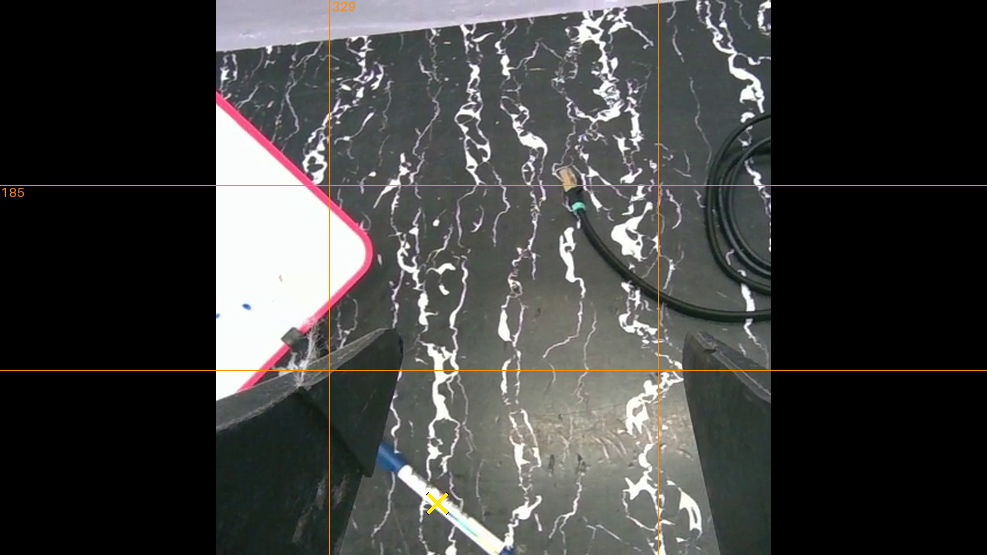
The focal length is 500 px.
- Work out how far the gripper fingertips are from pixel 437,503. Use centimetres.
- 26.8 cm from the fingertips.
